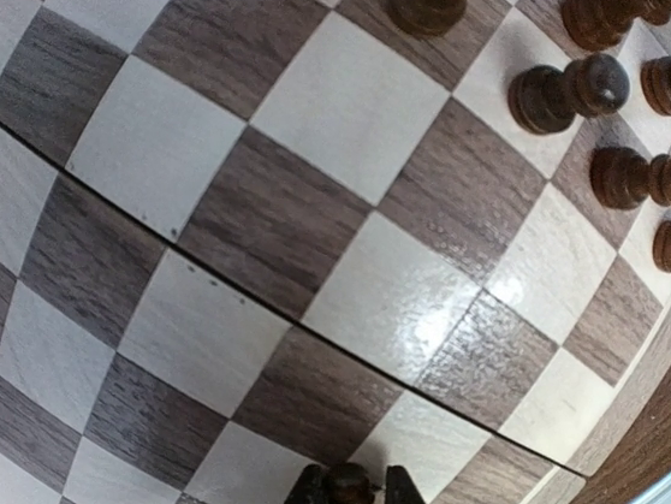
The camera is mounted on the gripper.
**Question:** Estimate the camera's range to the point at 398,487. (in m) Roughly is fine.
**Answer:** 0.08

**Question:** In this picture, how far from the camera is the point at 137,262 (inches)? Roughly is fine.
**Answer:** 3

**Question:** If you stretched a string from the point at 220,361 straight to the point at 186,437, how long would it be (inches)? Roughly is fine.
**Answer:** 1

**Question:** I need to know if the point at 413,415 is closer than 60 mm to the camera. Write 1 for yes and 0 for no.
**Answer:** 0

